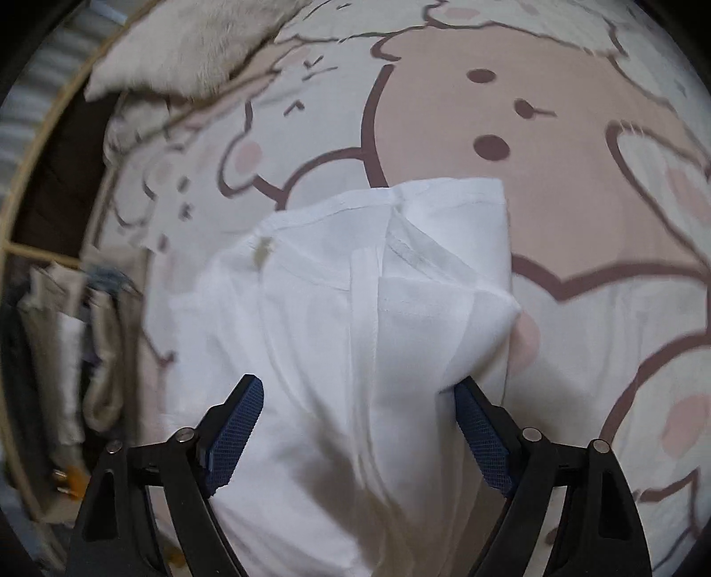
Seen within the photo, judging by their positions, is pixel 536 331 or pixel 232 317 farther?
pixel 232 317

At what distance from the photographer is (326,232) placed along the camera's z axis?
18.3cm

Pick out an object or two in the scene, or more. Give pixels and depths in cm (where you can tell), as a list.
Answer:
- pillow (187,49)
- collar (413,253): 15.3 cm
- shirt (333,355): 16.8 cm

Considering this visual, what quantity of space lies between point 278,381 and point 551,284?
0.18 meters

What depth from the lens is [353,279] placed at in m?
0.17

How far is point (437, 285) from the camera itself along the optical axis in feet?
0.47

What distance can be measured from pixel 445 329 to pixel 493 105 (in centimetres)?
17.3

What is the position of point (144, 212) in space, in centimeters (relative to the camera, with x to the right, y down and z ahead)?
(-35.5, -15.3, 33.3)

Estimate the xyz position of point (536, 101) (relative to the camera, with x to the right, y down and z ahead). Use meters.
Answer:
(0.136, -0.156, 0.132)

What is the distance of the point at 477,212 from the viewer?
14.8cm

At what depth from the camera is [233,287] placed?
205mm

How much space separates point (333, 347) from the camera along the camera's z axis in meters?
0.17

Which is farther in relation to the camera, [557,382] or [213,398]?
[213,398]

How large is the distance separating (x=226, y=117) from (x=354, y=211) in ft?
0.98

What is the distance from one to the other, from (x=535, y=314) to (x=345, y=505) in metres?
0.17

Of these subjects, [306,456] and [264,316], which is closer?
[306,456]

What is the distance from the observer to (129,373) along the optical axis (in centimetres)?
25.4

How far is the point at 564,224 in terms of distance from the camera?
124 mm
